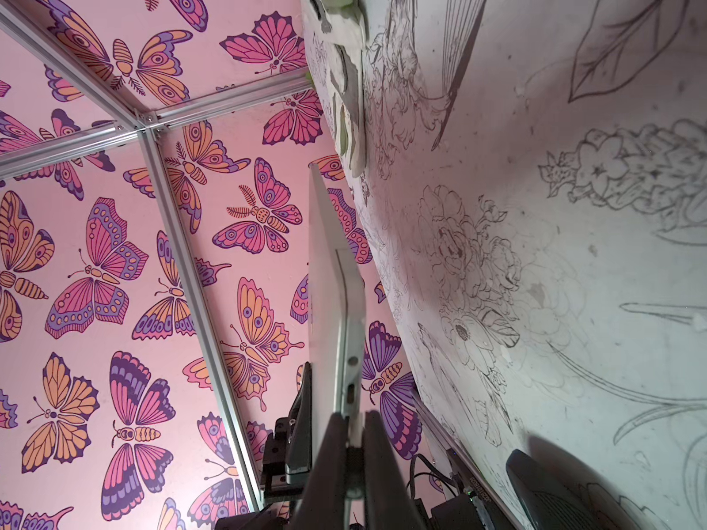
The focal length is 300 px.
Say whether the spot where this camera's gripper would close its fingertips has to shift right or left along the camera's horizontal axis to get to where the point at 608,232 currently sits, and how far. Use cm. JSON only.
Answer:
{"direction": "right", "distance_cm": 9.5}

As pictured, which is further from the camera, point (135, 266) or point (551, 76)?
point (135, 266)

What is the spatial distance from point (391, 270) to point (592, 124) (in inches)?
15.13

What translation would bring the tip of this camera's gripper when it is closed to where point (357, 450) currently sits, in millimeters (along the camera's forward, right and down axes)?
(-14, 0, -2)

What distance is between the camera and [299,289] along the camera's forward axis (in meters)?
0.689

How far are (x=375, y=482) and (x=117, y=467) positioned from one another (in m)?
0.847

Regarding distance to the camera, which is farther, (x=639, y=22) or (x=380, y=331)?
(x=380, y=331)

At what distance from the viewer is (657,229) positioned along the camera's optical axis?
95 millimetres

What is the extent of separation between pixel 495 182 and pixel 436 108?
0.068m

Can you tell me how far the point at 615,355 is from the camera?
0.414 ft

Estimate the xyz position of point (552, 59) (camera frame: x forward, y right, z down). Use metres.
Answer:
(0.110, 0.075, -0.072)

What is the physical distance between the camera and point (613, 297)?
0.389ft

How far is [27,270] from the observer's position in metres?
0.652

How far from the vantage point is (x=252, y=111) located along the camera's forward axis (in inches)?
27.83

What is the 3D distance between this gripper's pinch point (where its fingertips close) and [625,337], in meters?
0.112

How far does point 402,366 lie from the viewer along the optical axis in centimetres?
69.7

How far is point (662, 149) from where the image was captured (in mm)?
87

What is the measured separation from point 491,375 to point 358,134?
292mm

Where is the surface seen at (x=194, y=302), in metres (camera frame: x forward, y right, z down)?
(0.642, -0.341, 0.074)

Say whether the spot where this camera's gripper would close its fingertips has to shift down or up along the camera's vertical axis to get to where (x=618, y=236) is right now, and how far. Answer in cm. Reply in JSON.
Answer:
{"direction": "up", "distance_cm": 5.9}

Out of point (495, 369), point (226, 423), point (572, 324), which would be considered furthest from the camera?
point (226, 423)

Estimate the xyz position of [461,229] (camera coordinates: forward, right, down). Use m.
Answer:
(0.219, 0.079, -0.025)

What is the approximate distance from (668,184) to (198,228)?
2.442 ft

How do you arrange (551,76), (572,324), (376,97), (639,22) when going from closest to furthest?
(639,22), (551,76), (572,324), (376,97)

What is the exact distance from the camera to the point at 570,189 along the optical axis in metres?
0.121

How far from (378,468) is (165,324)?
2.402ft

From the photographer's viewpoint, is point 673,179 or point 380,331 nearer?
point 673,179
